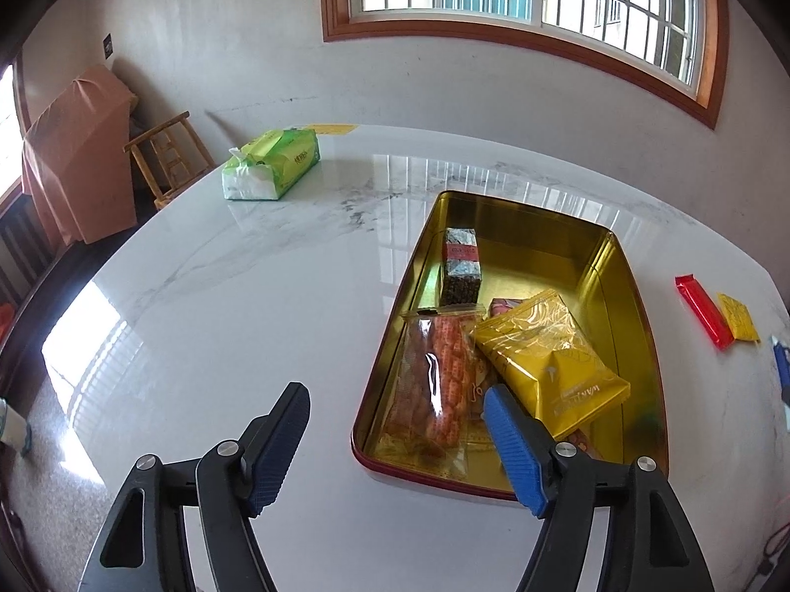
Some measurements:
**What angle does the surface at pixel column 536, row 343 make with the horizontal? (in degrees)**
24°.

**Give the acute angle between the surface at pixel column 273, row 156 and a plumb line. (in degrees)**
56°.

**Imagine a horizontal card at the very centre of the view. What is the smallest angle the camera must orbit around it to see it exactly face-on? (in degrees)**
42°.

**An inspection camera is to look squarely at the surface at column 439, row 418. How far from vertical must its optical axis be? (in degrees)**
10°.

